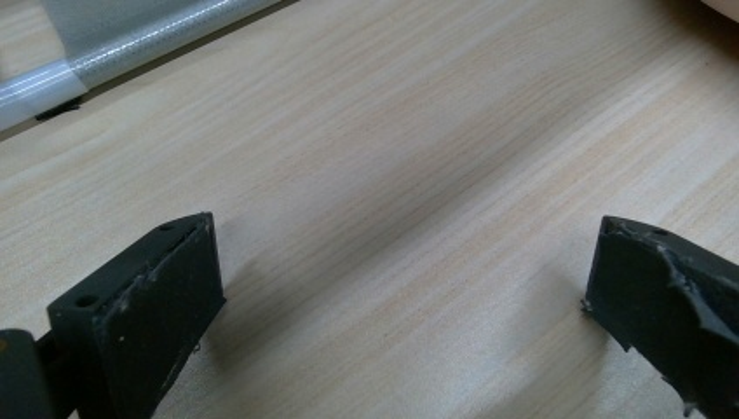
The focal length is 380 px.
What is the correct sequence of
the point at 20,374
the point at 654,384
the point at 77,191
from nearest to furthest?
the point at 20,374
the point at 654,384
the point at 77,191

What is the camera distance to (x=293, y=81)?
0.136 m

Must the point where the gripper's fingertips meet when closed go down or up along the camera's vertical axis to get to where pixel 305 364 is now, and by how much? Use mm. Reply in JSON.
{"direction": "down", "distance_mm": 32}

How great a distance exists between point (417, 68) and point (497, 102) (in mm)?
31

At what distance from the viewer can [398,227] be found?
0.368 feet

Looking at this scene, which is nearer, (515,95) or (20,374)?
(20,374)

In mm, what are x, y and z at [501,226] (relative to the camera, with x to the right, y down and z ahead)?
(39, 5, 112)

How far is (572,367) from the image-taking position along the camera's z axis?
0.313ft

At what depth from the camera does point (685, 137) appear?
12.6 centimetres

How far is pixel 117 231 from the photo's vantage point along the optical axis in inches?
4.34

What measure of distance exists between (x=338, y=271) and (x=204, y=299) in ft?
0.121

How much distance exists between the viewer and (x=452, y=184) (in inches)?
4.67

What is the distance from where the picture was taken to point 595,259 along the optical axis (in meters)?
0.084

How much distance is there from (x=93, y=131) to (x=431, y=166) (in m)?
0.113

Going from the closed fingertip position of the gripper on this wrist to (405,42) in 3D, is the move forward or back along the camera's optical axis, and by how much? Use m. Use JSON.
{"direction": "forward", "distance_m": 0.031}

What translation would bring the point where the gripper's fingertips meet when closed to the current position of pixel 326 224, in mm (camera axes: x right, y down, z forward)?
(-22, -3, -1)

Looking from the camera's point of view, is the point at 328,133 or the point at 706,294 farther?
the point at 328,133

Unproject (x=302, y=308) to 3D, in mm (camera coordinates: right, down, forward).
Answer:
(-18, 26, 102)

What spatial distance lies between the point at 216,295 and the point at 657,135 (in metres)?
0.148

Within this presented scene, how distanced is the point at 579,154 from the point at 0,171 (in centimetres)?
18.5

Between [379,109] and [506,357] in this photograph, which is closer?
[506,357]

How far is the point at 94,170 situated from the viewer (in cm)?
11.9

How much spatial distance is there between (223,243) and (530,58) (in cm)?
12.7

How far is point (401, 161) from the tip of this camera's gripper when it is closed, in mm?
25

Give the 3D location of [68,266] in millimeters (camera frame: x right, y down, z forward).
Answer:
(-85, 16, 106)

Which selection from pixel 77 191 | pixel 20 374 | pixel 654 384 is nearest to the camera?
pixel 20 374

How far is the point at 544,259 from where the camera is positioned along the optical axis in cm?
10.8
